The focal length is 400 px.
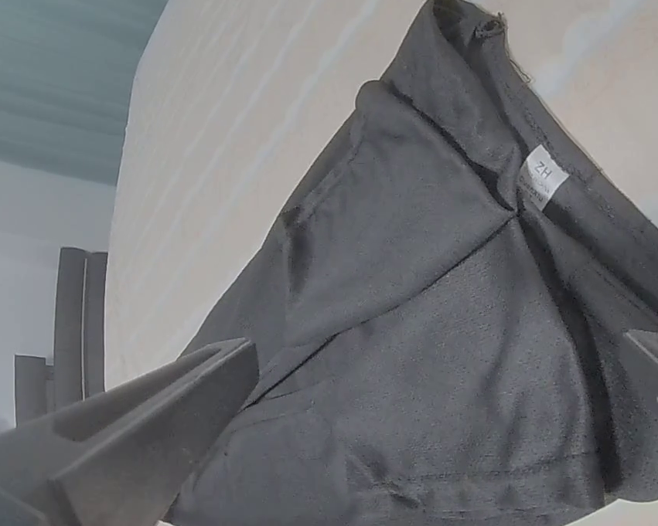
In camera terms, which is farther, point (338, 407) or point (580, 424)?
point (338, 407)

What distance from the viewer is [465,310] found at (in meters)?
0.167

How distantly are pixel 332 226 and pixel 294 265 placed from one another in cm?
4.2

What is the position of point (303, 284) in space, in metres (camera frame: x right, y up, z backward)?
(-0.016, -0.014, -0.266)

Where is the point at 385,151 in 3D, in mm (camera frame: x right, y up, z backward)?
(30, 60, -211)

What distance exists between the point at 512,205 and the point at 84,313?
2.591 metres

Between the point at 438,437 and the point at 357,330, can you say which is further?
the point at 357,330

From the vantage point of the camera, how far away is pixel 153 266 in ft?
2.231

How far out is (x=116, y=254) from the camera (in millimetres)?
1038

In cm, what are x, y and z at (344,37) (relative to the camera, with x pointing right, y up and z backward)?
(0.6, 16.4, -26.6)

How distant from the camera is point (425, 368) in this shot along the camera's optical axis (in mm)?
187

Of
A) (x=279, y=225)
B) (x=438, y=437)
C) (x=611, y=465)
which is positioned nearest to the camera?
(x=611, y=465)

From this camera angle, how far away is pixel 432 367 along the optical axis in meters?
0.183

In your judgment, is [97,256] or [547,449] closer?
[547,449]

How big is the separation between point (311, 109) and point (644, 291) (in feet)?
0.842

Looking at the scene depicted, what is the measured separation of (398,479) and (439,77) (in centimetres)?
19.1

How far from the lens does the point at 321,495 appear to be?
0.781ft

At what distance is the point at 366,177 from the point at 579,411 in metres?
0.159

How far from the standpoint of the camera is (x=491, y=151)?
0.511 ft

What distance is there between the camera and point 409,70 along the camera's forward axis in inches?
7.44

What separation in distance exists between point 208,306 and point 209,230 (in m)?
0.082

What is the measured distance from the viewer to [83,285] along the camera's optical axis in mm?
2317

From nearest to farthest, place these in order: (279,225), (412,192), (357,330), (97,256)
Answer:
(412,192)
(357,330)
(279,225)
(97,256)
